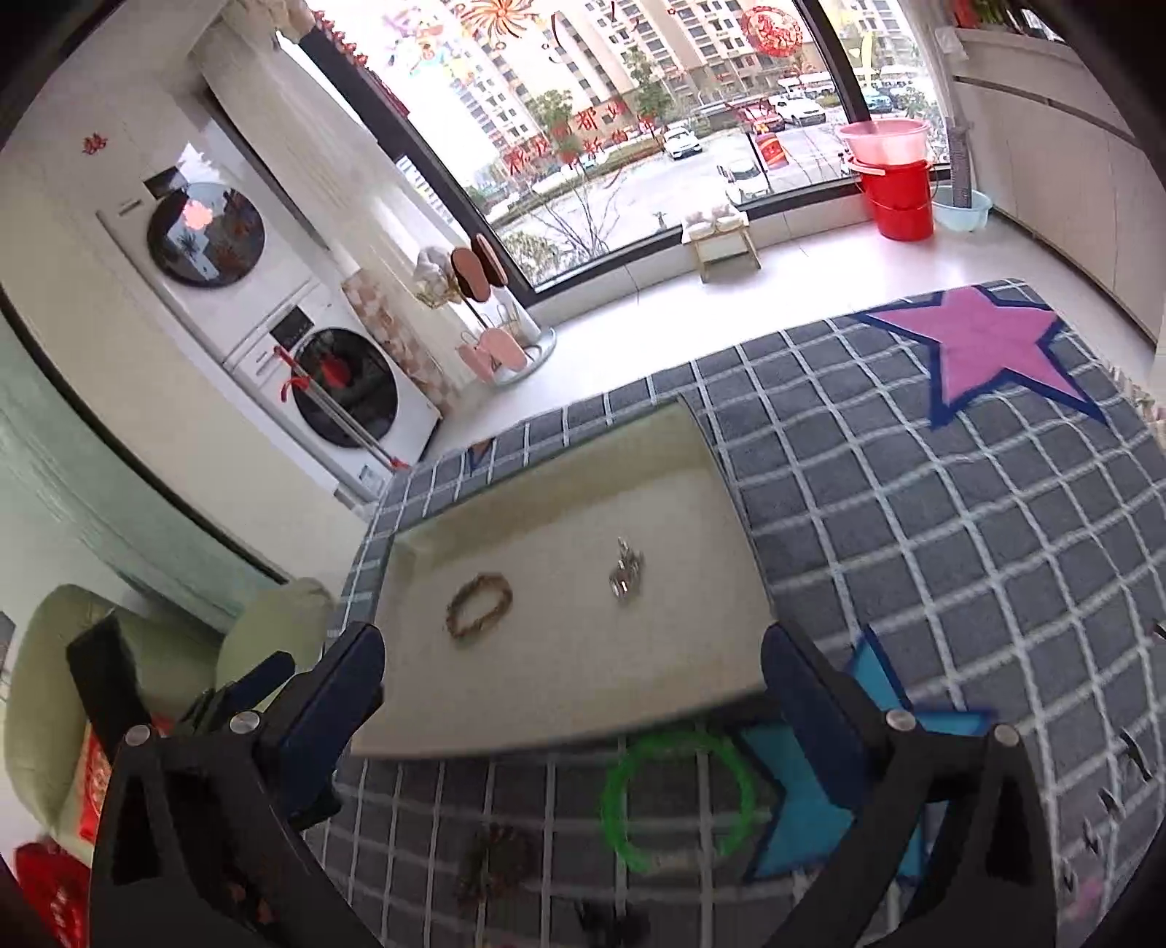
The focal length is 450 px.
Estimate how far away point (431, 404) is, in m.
1.93
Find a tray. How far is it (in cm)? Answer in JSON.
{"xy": [554, 723], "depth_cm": 23.8}
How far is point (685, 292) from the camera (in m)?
1.62
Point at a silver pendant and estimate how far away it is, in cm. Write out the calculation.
Position in the image: (625, 573)
Endpoints: (620, 600), (632, 548)
Apparent size = sqrt((632 - 620)**2 + (600 - 548)**2) = 53 px
Physical size ~ 3.4 cm
Depth = focal length * physical size / apparent size = 450 * 3.4 / 53 = 28.9 cm
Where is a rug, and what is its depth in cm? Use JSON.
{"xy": [912, 548], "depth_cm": 18.9}
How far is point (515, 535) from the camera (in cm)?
35.6
